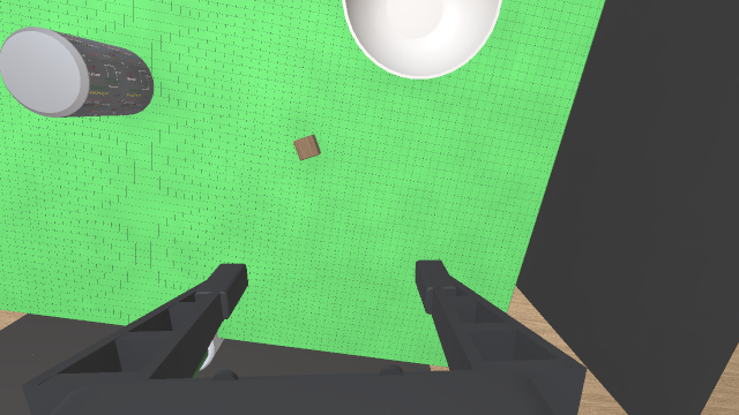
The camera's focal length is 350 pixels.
The block seen at (307,146) lies at roughly 41 cm from the camera.
From the viewpoint, the bowl seen at (420,32) is farther than the can seen at (73,75) by approximately 9 cm.
The surface at (641,140) is more remote from the camera than the surface at (270,27) by 17 cm.
The surface at (534,12) appears at a camera distance of 40 cm.
Measured from the camera, the farther of the surface at (31,99) and the surface at (133,9) is the surface at (133,9).
From where the picture was taken, the surface at (128,127) is about 42 cm away.
The distance from the camera to the surface at (624,58) is 64 cm.
